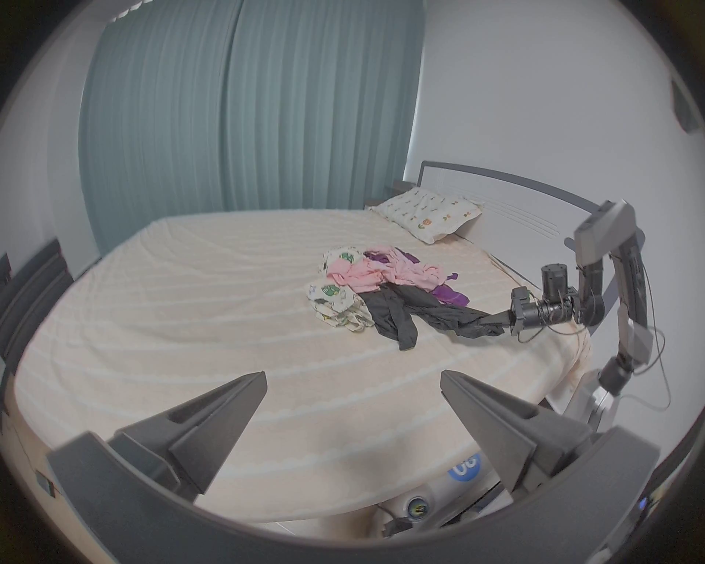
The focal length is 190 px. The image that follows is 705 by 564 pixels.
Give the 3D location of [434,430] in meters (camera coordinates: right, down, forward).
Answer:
(0.132, 0.237, 0.242)

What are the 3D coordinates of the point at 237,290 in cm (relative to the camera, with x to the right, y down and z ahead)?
(-31.0, 2.4, 47.2)

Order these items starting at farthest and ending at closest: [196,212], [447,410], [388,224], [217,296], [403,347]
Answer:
[196,212], [388,224], [217,296], [403,347], [447,410]

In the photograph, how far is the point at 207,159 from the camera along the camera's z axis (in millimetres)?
1114

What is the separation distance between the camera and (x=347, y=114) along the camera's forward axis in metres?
1.24

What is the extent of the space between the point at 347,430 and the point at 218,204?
1775mm

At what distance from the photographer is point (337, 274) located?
0.50 meters

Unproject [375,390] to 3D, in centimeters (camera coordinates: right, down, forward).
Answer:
(4.1, 18.7, 30.0)

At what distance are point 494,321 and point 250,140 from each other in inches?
70.87

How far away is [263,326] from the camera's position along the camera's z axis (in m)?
0.39

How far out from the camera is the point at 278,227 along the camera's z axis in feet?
3.02

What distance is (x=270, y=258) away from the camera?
63.5cm

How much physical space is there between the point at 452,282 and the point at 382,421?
0.54 metres

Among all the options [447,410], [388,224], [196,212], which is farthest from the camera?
[196,212]

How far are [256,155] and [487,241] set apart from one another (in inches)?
67.67

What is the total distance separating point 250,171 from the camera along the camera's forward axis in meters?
1.29

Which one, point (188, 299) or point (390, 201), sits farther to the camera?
point (390, 201)

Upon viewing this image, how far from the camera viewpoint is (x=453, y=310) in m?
0.41

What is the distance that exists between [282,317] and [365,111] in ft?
5.74

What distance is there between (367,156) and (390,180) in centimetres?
33.9

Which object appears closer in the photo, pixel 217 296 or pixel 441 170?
pixel 217 296

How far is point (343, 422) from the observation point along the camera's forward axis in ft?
0.81

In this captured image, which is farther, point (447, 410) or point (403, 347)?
point (403, 347)
